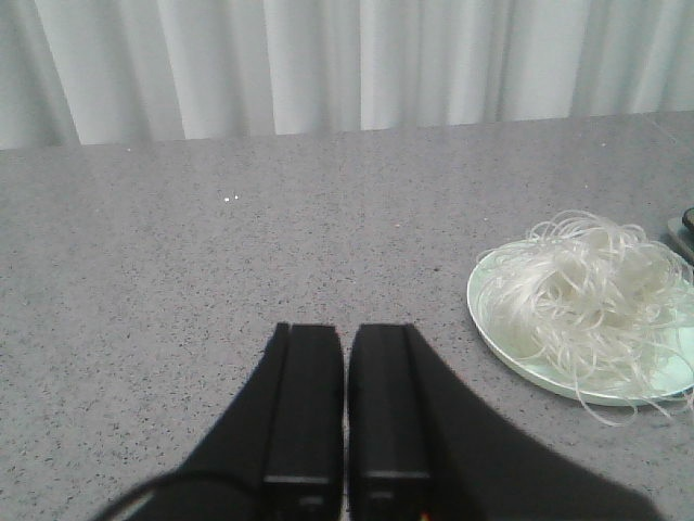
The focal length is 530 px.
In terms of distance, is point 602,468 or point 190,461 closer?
point 190,461

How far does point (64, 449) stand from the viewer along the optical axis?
0.366 metres

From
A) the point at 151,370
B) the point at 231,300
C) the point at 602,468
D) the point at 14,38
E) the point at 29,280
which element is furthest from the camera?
the point at 14,38

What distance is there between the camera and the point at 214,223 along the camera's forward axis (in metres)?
0.594

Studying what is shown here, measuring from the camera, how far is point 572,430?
1.164ft

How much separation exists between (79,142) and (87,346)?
1.520 ft

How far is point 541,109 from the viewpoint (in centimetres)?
78.3

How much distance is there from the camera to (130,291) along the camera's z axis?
1.651 feet

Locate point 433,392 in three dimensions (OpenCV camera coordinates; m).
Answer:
(0.014, 0.025, 0.085)

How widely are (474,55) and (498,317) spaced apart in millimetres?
464

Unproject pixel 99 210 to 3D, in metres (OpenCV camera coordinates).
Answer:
(-0.295, -0.031, 0.634)

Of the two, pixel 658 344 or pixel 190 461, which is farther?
pixel 658 344

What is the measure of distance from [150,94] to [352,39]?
0.993ft

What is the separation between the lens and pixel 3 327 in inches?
18.58

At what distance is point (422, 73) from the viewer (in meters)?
0.761

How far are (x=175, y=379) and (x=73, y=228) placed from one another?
286mm

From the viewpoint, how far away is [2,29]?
2.343 feet

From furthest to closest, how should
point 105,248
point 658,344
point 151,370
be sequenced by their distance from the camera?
point 105,248 → point 151,370 → point 658,344

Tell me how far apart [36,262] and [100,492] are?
0.993 ft

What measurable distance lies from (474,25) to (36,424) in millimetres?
655

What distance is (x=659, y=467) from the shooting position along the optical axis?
1.081ft

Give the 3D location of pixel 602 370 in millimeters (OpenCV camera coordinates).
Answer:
(176, 93, 371)
